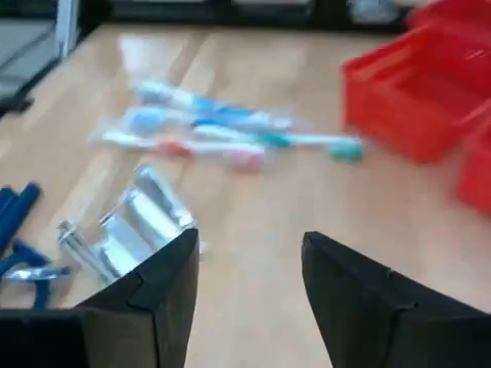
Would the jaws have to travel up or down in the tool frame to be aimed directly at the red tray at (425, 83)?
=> Up.
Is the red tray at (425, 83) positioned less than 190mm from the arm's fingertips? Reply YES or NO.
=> NO.
